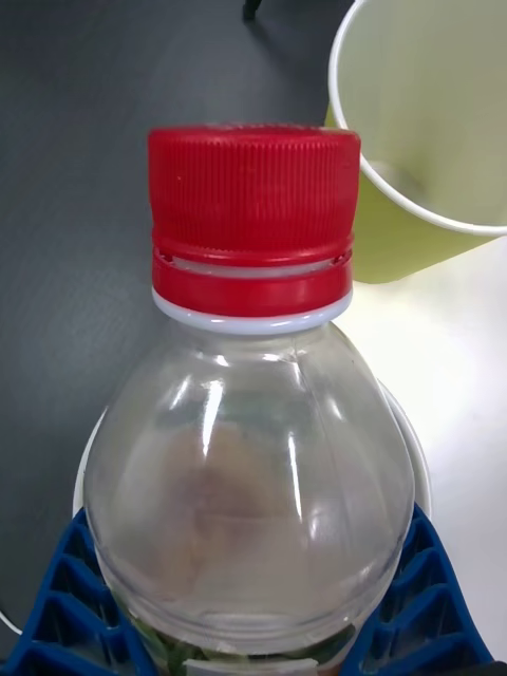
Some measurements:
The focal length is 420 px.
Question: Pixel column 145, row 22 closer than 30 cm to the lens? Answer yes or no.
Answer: no

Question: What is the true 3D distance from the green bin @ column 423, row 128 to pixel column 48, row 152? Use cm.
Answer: 43.0 cm

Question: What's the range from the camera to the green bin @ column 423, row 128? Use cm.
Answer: 42.1 cm

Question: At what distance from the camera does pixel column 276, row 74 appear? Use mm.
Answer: 528 mm

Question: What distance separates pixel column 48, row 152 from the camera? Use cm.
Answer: 50.0 cm

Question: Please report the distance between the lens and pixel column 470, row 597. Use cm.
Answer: 45.3 cm

